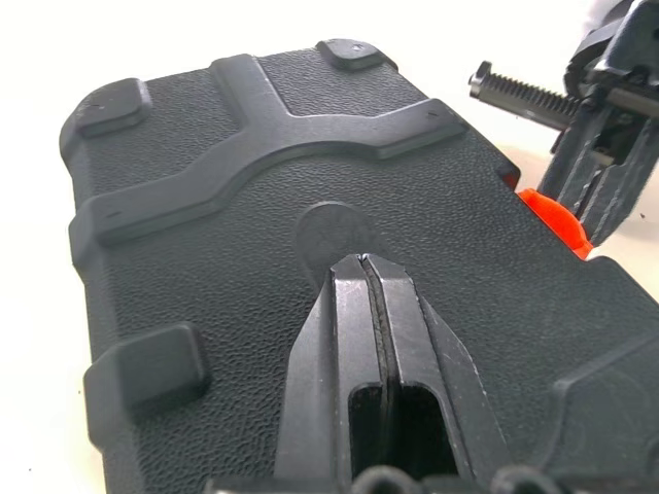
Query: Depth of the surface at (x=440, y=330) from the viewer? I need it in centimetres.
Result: I'd say 7.0 centimetres.
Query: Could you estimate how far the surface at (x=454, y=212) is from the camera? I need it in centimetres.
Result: I'd estimate 12.9 centimetres.
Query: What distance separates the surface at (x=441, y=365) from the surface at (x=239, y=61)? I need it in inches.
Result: approx 6.0 inches
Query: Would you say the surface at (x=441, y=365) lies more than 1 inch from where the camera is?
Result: Yes
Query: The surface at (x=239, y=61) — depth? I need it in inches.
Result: I'd say 6.6 inches.
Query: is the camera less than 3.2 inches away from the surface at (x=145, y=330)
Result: No
